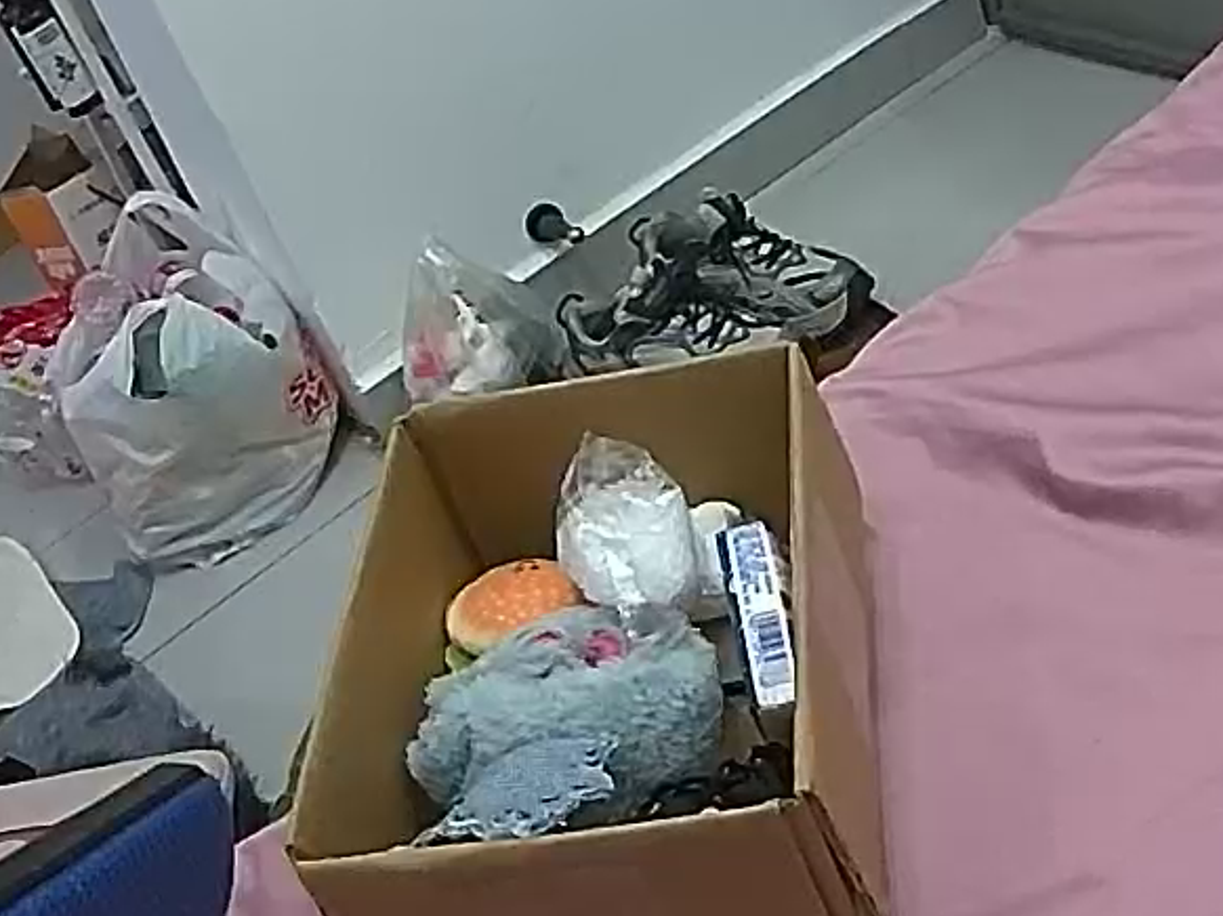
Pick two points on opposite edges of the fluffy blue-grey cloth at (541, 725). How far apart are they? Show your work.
Actual size ≈ 10.6 cm
Edge pixels: (409, 759), (719, 681)
Apparent size = sqrt((719 - 409)^2 + (759 - 681)^2) = 320 px
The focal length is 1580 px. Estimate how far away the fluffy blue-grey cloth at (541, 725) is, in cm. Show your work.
Distance = focal length * actual size / apparent size = 1580 * 10.6 / 320 = 52.3 cm
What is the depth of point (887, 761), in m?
0.521
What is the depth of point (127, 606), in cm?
154.8
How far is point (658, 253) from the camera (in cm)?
151.8
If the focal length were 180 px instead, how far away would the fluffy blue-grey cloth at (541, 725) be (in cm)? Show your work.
Distance = focal length * actual size / apparent size = 180 * 10.6 / 320 = 6.0 cm
